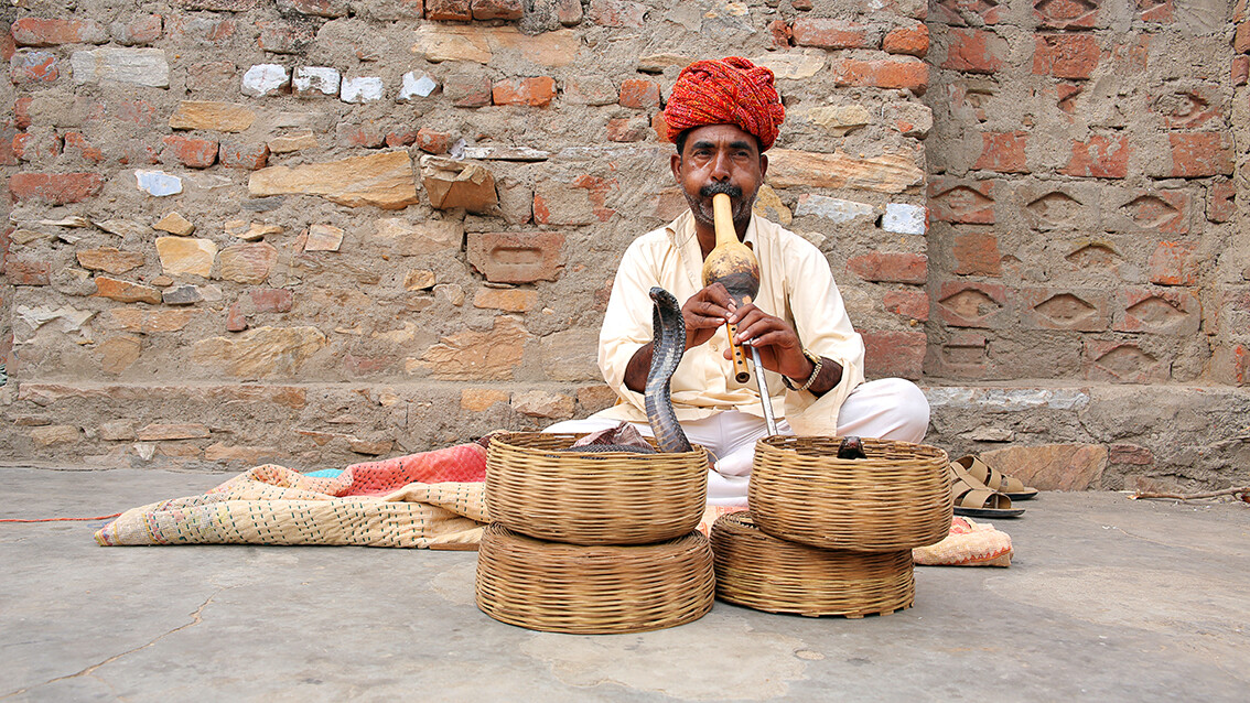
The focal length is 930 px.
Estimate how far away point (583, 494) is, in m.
1.564
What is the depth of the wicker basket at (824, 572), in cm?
168.1
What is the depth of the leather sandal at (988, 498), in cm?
274.0
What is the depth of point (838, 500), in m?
1.599
